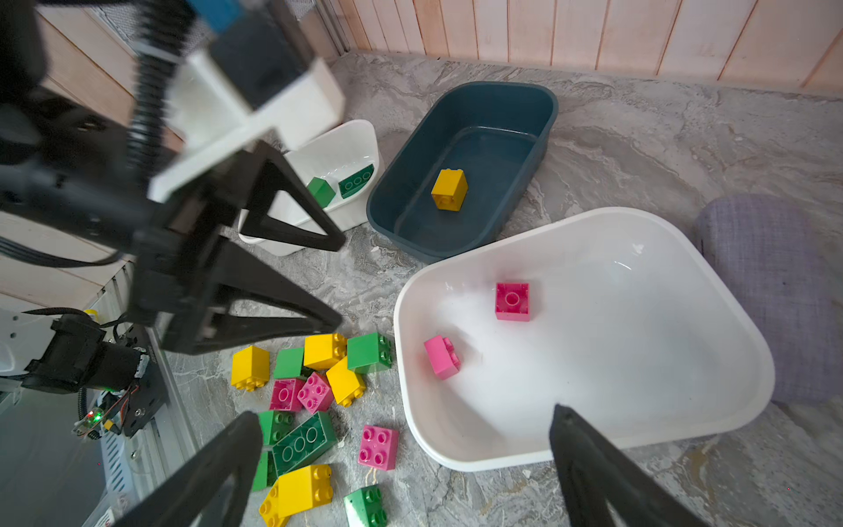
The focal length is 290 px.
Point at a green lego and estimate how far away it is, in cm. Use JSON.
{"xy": [308, 442], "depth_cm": 31.0}
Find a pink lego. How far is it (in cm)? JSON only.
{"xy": [379, 445], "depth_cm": 28.3}
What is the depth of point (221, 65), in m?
0.11
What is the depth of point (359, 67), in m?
0.70
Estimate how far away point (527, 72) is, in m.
0.47
